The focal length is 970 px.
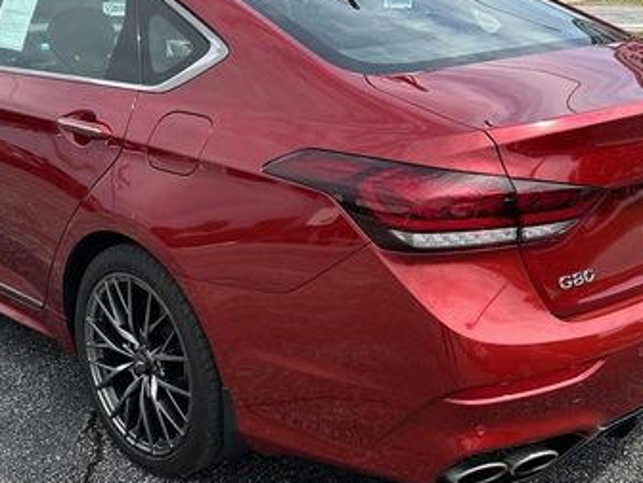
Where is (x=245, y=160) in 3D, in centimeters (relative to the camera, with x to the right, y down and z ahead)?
(-19, -20, 242)

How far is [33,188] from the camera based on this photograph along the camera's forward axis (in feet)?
10.2

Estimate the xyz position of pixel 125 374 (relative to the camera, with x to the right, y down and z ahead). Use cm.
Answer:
(-61, 41, 300)

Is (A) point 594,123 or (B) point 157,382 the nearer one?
(A) point 594,123

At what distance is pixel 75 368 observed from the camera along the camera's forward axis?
3700 mm

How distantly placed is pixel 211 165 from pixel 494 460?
3.31 ft

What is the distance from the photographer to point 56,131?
301cm

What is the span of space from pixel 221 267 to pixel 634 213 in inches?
40.5

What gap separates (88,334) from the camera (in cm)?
307

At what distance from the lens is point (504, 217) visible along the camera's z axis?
2179 mm

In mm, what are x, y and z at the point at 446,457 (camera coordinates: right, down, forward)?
(284, 490, 2224)

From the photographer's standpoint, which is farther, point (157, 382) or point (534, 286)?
point (157, 382)

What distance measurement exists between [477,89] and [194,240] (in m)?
0.81

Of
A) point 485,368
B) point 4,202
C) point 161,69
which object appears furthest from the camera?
point 4,202

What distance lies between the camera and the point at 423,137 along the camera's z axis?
220 cm

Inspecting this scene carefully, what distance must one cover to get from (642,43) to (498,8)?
47cm

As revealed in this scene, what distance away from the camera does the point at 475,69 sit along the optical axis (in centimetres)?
258

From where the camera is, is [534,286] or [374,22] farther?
[374,22]

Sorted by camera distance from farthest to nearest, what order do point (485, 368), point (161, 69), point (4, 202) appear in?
point (4, 202)
point (161, 69)
point (485, 368)

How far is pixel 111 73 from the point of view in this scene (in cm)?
294

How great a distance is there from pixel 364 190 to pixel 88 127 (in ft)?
3.55

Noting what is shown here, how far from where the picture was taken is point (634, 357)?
7.85 feet

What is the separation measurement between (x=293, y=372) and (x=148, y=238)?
0.59m
